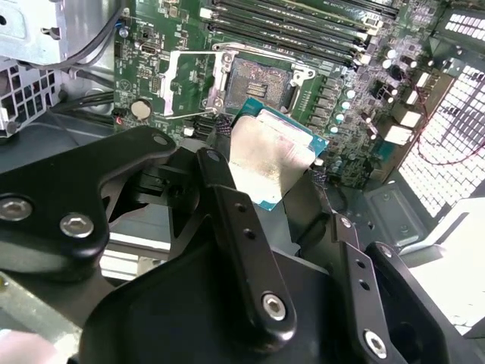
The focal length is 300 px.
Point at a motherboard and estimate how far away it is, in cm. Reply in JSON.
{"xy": [332, 64], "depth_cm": 28.9}
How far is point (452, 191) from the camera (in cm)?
24.1
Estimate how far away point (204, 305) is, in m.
0.064
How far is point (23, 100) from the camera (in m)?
0.267
